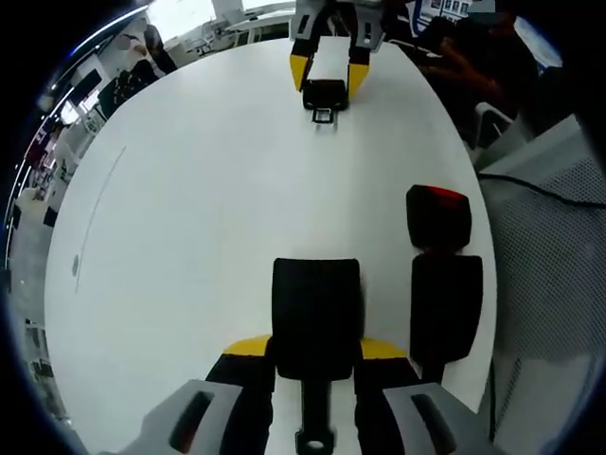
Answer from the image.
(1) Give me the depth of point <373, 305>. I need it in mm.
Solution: I'd say 134mm.
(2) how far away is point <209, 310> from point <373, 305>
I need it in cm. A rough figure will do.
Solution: Just about 13cm.
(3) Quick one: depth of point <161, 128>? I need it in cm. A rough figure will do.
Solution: Roughly 22cm.
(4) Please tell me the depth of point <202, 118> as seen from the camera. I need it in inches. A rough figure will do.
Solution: Its depth is about 8in.
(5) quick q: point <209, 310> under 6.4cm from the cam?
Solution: nope
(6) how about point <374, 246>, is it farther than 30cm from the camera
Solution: nope
